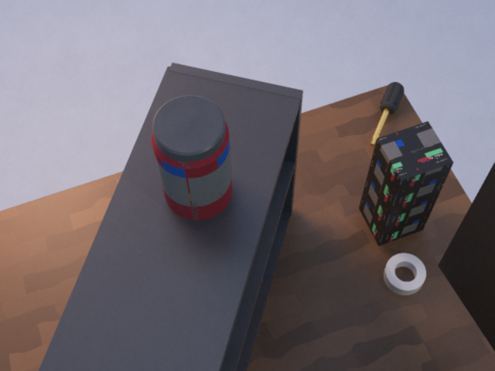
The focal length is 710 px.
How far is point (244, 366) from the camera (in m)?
0.967
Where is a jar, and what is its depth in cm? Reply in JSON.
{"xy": [192, 157], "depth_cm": 64.8}
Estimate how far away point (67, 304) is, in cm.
71.3
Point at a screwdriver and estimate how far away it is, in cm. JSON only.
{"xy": [388, 106], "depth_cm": 116.4}
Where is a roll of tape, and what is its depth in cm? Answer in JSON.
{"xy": [401, 284], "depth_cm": 101.6}
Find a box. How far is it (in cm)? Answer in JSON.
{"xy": [404, 182], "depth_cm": 90.6}
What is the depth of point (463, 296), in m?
0.893
